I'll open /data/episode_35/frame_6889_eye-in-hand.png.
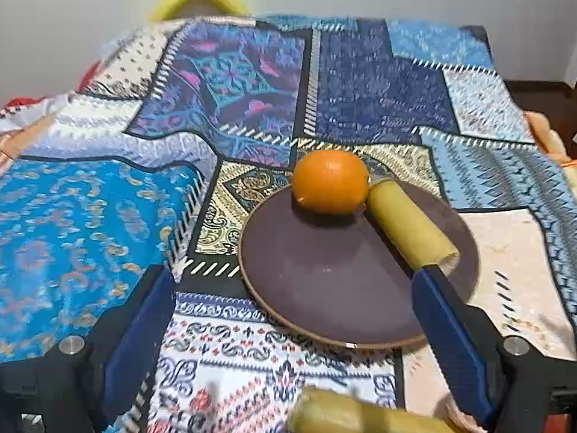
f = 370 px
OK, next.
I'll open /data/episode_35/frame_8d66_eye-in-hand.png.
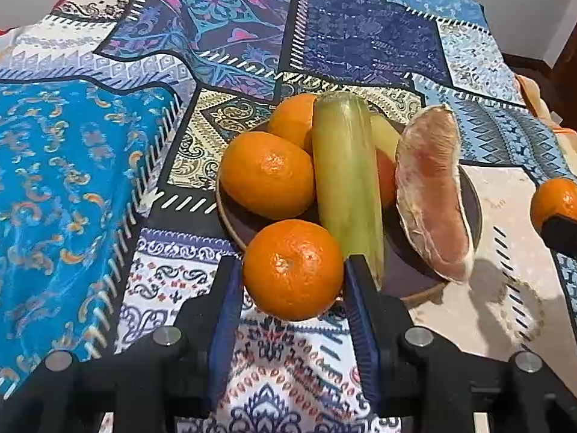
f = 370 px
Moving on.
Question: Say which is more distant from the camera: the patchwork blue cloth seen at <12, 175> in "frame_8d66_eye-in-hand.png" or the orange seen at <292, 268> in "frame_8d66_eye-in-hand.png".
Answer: patchwork blue cloth

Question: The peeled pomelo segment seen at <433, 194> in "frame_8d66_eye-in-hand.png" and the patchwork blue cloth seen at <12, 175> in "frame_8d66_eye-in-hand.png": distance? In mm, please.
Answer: 266

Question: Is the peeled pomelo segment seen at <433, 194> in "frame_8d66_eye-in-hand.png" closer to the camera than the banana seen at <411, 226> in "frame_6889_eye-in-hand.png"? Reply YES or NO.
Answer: YES.

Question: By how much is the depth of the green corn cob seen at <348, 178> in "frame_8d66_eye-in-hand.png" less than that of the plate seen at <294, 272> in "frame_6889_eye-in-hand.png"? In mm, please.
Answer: 79

